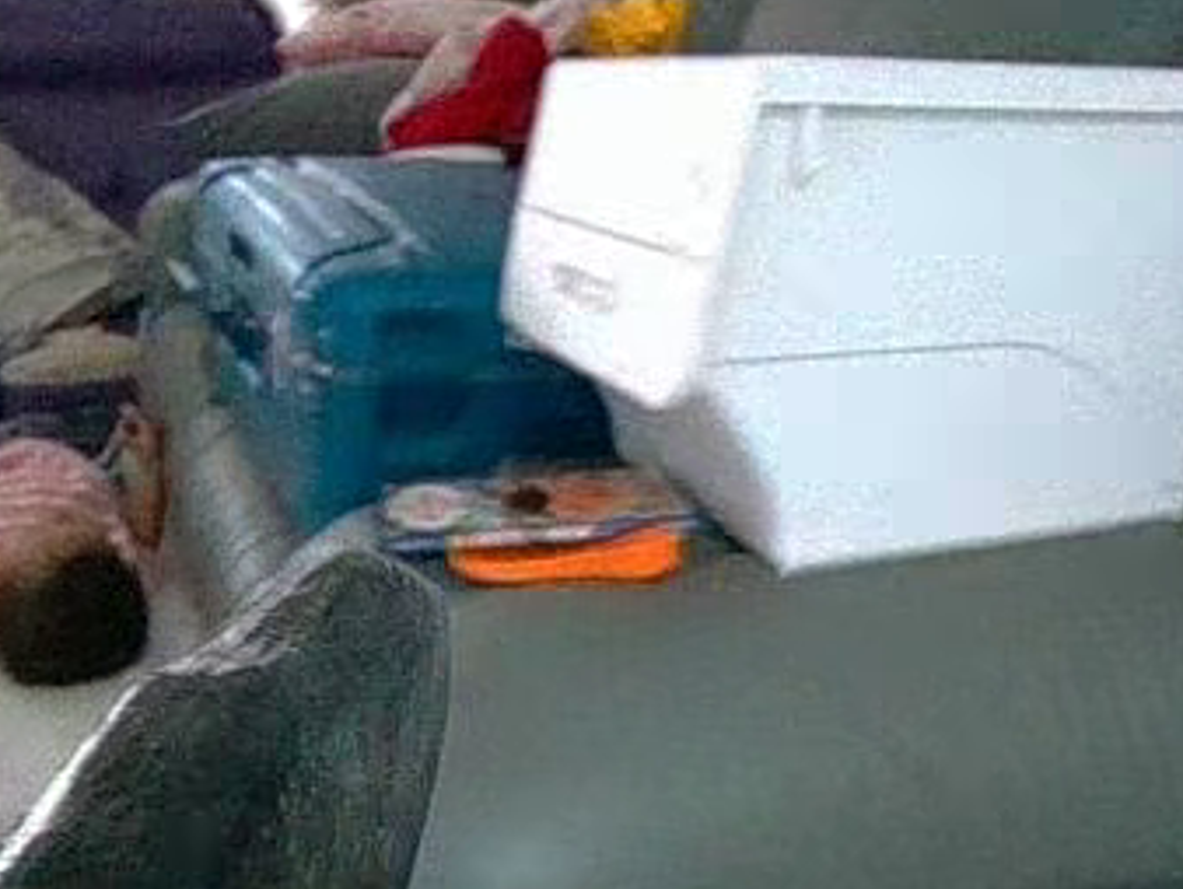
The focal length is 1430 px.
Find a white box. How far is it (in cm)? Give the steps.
Pixel: (887, 292)
Edges: (890, 554), (905, 61)
Size in pixels = √((905 - 890)² + (554 - 61)²) = 493 px
Physical size ≈ 27.6 cm
Distance = focal length × physical size / size in pixels = 1430 × 27.6 / 493 = 80.1 cm
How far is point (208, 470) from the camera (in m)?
1.36
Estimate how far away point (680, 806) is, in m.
0.69
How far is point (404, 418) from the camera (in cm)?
102.4
